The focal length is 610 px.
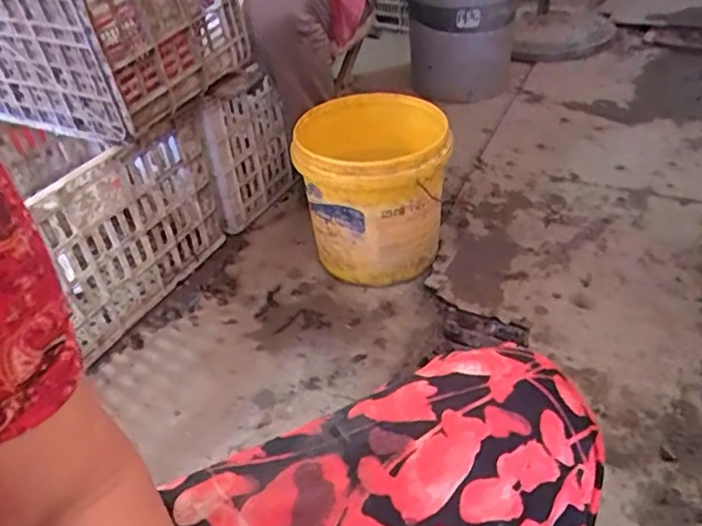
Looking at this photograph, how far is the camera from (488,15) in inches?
68.77

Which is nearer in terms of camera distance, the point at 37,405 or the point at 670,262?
the point at 37,405

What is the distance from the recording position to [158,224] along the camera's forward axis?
1.117 m

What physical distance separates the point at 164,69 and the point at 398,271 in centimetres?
52.8

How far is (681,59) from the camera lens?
155.9cm

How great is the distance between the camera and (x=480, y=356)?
0.359 m

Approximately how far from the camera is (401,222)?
1.050 metres

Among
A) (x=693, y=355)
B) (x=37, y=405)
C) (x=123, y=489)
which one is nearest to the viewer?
(x=37, y=405)

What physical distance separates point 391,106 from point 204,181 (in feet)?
1.279

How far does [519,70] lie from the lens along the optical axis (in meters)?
2.119

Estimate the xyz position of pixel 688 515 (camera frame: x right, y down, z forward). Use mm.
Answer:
(402, 301, 728)

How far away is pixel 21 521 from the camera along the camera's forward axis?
27.7cm

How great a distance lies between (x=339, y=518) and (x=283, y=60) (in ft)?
3.365

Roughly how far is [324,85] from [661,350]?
2.674 feet

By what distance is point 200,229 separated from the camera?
1.214m

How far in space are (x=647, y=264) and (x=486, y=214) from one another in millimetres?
327

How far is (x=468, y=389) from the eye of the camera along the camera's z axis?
1.115 ft

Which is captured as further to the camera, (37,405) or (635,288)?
(635,288)

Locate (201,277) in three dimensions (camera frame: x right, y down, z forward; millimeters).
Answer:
(-292, 29, 1194)

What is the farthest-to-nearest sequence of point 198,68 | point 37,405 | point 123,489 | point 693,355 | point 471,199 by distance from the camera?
1. point 471,199
2. point 198,68
3. point 693,355
4. point 123,489
5. point 37,405

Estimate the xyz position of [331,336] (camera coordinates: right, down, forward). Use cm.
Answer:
(-3.3, 12.6, 104.3)

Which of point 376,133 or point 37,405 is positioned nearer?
point 37,405

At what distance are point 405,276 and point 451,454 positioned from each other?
2.738 ft
